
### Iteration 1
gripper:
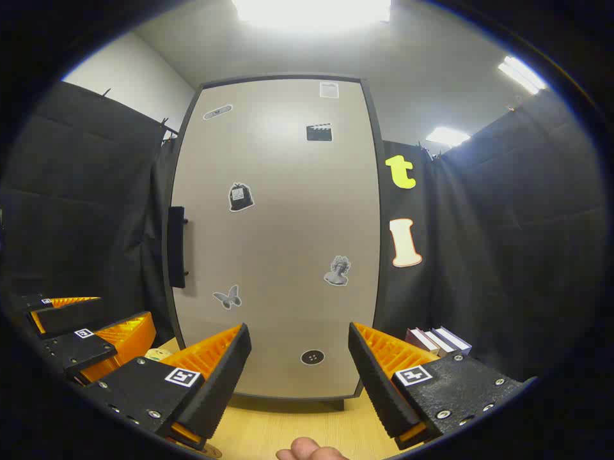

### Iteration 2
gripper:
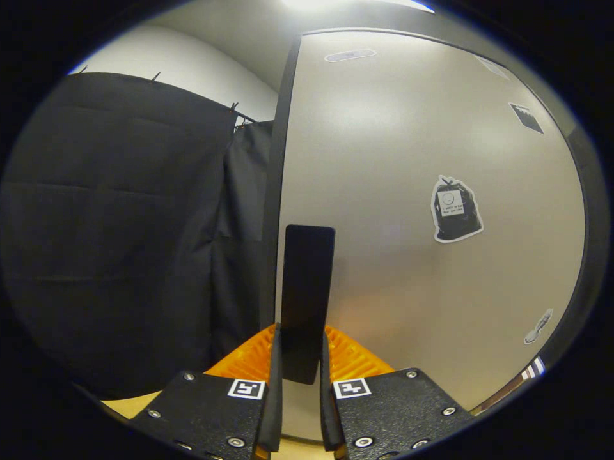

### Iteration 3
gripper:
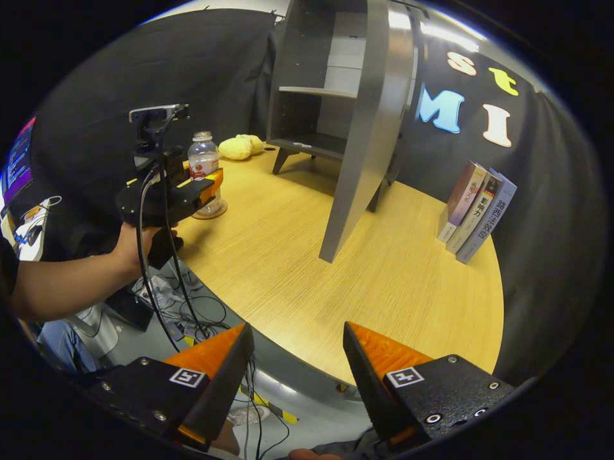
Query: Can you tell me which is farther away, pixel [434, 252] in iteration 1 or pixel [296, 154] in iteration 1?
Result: pixel [434, 252] in iteration 1
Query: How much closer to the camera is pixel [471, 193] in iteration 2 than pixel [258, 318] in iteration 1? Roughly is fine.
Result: 189 mm
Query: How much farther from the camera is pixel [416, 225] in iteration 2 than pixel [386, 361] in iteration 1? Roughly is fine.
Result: 49 mm
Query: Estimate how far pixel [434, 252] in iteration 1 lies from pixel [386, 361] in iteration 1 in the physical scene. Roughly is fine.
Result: around 1011 mm
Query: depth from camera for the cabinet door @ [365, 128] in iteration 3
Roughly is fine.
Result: around 118 mm
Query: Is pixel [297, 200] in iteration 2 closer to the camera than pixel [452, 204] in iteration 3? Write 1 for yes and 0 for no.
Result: 1
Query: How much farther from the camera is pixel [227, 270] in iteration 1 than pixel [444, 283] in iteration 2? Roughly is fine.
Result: 184 mm
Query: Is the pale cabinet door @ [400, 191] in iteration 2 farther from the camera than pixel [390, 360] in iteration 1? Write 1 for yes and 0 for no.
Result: 1
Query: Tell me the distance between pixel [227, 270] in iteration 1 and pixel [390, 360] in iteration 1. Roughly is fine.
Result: around 286 mm
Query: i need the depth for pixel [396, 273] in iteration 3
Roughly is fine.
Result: around 357 mm
